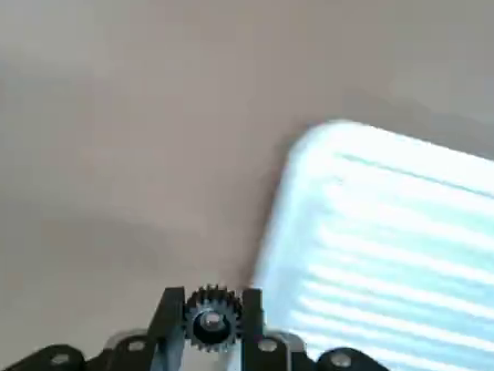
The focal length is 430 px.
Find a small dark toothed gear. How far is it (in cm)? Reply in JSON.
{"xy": [212, 309], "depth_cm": 14.7}
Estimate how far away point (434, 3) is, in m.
0.229
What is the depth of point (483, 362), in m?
0.256
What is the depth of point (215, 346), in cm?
14.7
